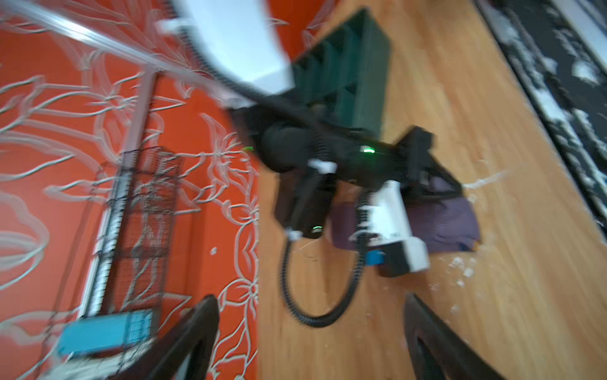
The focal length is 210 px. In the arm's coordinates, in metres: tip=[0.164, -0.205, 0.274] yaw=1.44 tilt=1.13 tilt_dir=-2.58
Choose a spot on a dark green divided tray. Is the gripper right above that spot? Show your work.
Dark green divided tray: at (340, 73)
Spot straight below the gripper: (488, 272)
Offset right in the picture ≈ -0.148 m
Offset up in the picture ≈ 0.339 m
Picture right, in the arm's axes = (cos(yaw), sin(yaw)) = (cos(1.44), sin(1.44)) = (0.130, 0.991)
Picture up, in the arm's axes = (-sin(yaw), cos(yaw)) = (-0.991, 0.130)
Move = offset right × picture right + offset up × picture up = -0.148 × (0.130, 0.991) + 0.339 × (-0.991, 0.130) = (-0.355, -0.103) m
Goal = tip + move = (0.164, -0.205) + (-0.355, -0.103) = (-0.191, -0.308) m
Length of the move = √((-0.355)² + (-0.103)²) = 0.370 m
Lined up (within 0.02 m)? 0.370 ≥ 0.02, so no
